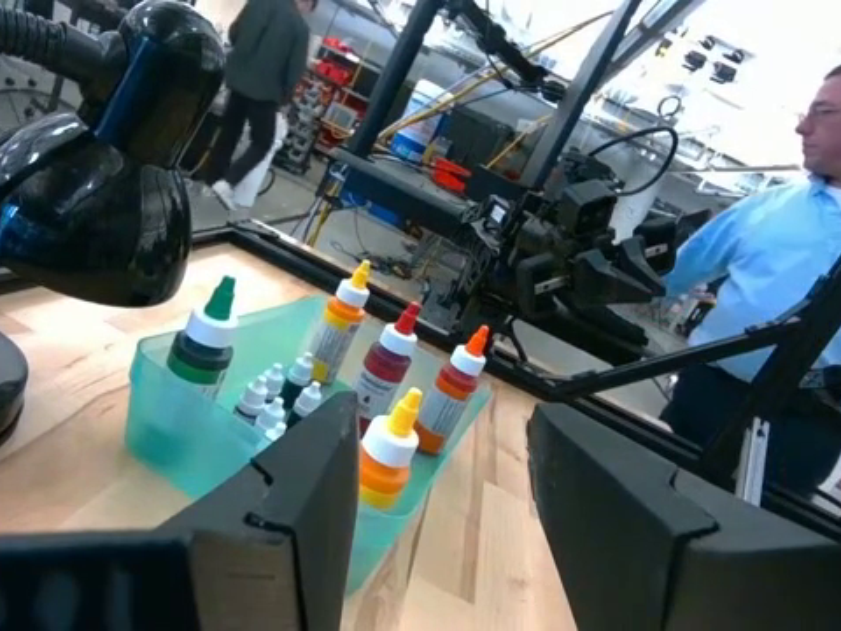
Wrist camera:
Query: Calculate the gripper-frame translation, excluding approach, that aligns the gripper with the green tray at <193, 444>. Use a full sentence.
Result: Getting the TCP in line with the green tray takes 131 mm left and 125 mm down.
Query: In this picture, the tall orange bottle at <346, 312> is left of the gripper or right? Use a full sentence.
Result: From the hand's current position, the tall orange bottle at <346, 312> is to the left.
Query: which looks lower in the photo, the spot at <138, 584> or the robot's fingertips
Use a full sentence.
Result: In the photo, the spot at <138, 584> appears lower than the robot's fingertips.
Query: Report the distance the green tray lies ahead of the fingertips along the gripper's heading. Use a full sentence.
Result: Ignoring sideways offset, the green tray is ahead of the fingertips along the approach axis by 188 mm.
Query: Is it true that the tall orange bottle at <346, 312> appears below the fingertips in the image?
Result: No.
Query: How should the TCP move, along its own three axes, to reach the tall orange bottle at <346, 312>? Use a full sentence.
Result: The fingertips will meet the tall orange bottle at <346, 312> after a gripper-frame move of 58 mm left, 108 mm down and 375 mm forward.
